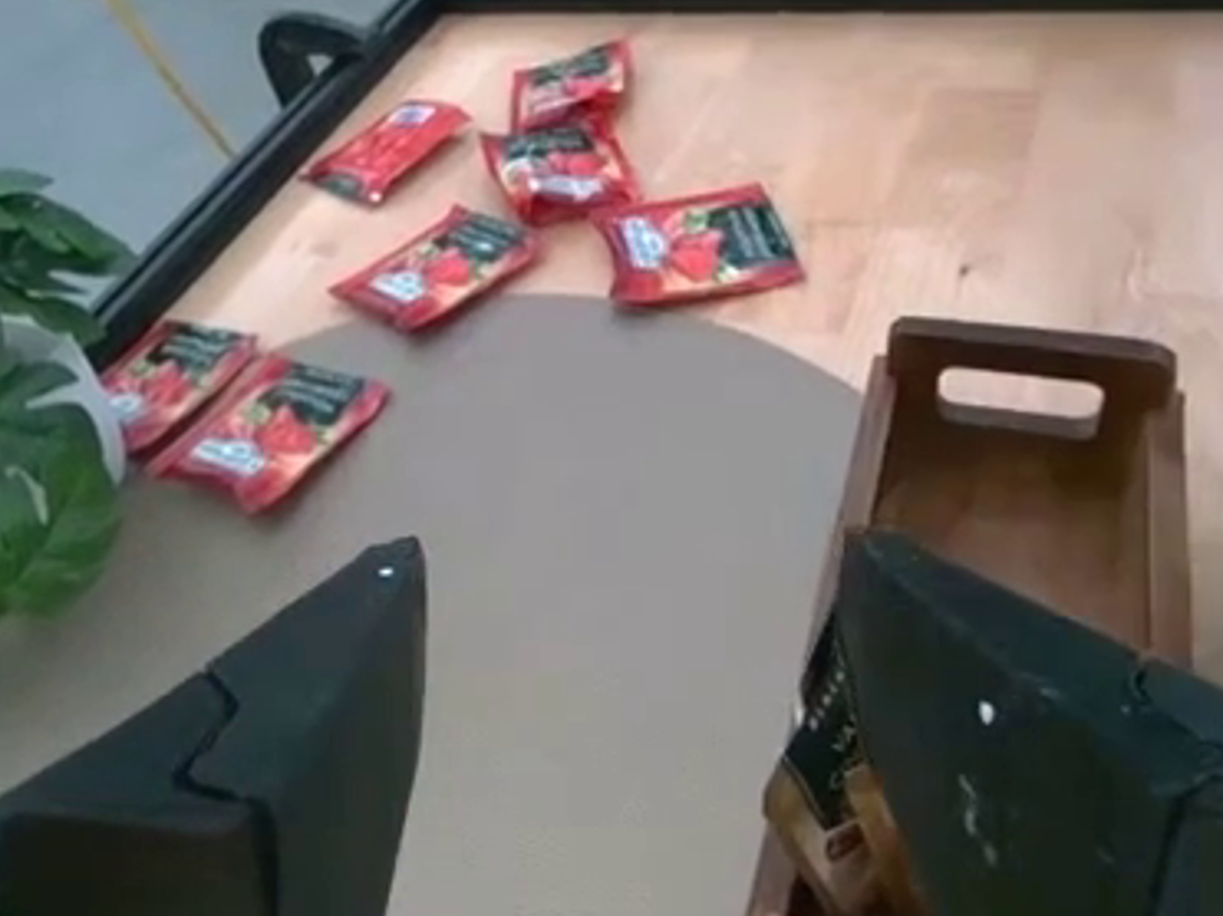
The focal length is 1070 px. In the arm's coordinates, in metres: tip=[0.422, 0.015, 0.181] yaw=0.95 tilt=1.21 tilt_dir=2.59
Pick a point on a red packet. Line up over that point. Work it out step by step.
Red packet: at (473, 248)
Spot straight below the gripper: below the picture
Gap right in the picture ~ -0.065 m
Gap up in the picture ~ 0.316 m
Picture right, in the arm's axes = (cos(yaw), sin(yaw)) = (cos(0.95), sin(0.95)) = (0.582, 0.813)
Picture up, in the arm's axes = (-sin(yaw), cos(yaw)) = (-0.813, 0.582)
Move = gap right * picture right + gap up * picture up = -0.065 * (0.582, 0.813) + 0.316 * (-0.813, 0.582) = (-0.295, 0.131) m
Target = tip + move = (0.422, 0.015) + (-0.295, 0.131) = (0.127, 0.146) m
Length of the move = sqrt((-0.295)**2 + 0.131**2) = 0.323 m
Already lined up (within 0.02 m)? 0.323 >= 0.02, so no
